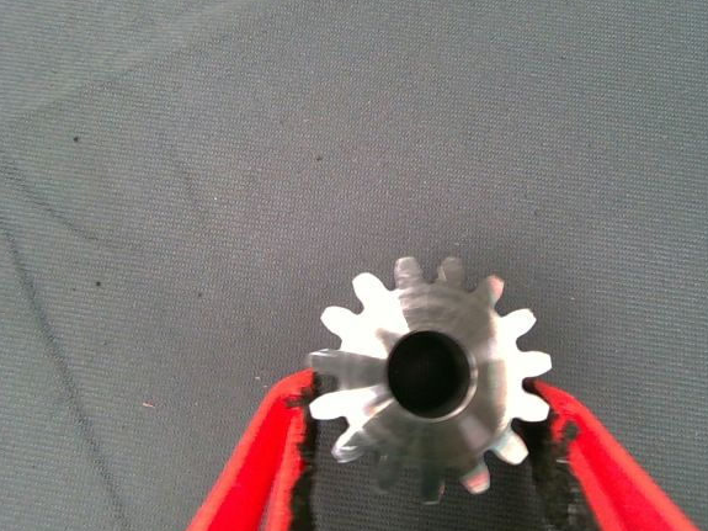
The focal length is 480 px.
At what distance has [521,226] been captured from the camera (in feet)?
0.356

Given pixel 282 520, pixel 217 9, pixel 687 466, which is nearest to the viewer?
pixel 282 520

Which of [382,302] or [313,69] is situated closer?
[382,302]

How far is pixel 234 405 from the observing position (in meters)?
0.104

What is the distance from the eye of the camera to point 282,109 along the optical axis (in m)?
0.116

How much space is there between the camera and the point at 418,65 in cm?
11.6

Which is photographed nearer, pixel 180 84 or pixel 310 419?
pixel 310 419

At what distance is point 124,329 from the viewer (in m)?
0.107

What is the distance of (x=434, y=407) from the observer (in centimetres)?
8.2

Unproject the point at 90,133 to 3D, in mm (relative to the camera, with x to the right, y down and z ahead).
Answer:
(-62, -31, 116)

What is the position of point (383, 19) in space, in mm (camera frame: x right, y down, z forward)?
(7, -61, 119)

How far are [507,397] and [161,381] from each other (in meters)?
0.073

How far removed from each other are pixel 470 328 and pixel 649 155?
0.228 feet

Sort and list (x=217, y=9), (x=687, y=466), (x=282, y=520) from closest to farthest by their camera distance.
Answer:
(x=282, y=520) < (x=687, y=466) < (x=217, y=9)

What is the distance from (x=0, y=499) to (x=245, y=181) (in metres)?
0.084

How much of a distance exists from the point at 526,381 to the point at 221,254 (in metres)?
0.070

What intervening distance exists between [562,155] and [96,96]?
0.367 ft

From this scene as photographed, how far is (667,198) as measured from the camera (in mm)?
108

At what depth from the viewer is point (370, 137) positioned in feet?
0.373

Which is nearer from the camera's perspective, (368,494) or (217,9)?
(368,494)

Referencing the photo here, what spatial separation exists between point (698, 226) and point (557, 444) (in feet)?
0.223

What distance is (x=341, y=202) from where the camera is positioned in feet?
0.365

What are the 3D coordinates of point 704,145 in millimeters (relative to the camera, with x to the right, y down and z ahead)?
(84, -29, 110)
